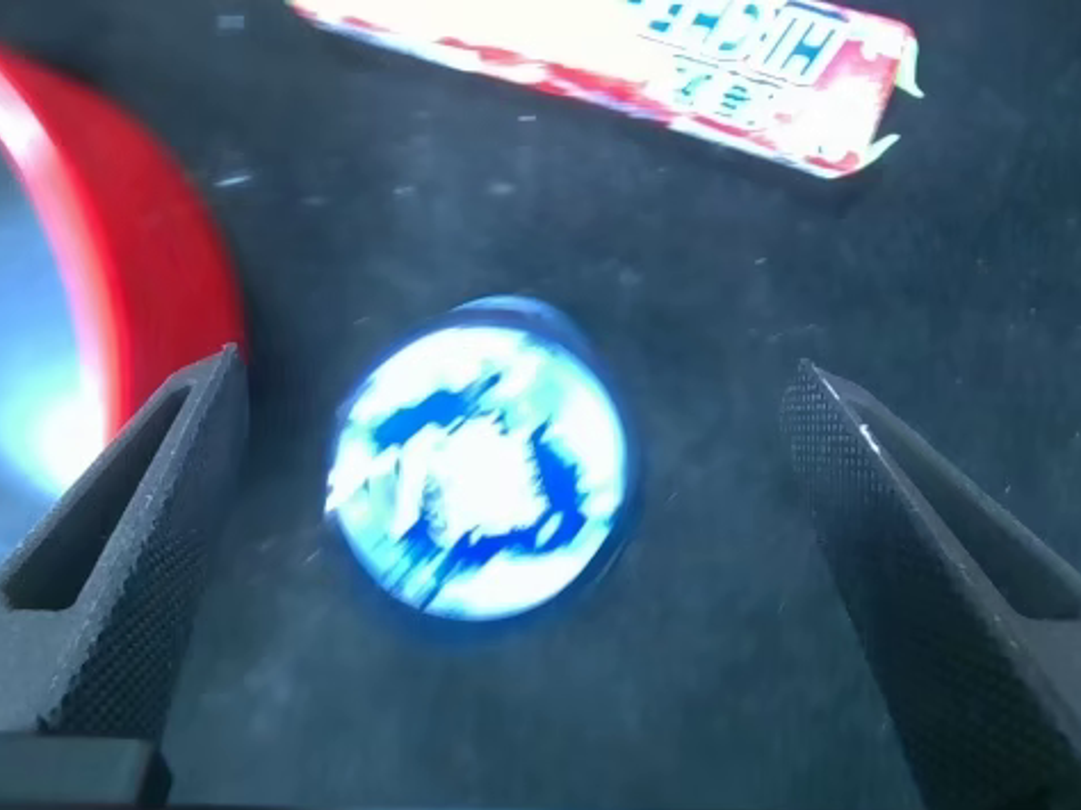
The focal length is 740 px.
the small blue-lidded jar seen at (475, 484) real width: 42 mm
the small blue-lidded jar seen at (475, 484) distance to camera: 102 mm
